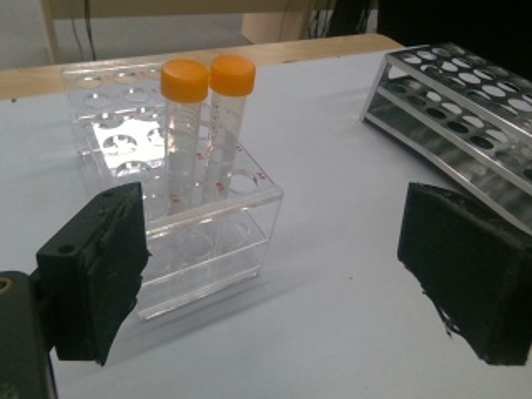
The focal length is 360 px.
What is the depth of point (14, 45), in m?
1.862
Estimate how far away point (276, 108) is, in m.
0.376
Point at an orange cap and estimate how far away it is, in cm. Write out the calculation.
Location: (183, 73)
Edges: (162, 81), (206, 81)
Span in pixels = 206 - 162 = 44 px
Physical span ≈ 1.9 cm
Depth = focal length * physical span / span in pixels = 360 * 1.9 / 44 = 15.5 cm
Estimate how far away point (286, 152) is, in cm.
32.6
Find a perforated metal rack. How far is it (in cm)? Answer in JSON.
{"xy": [469, 107], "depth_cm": 28.4}
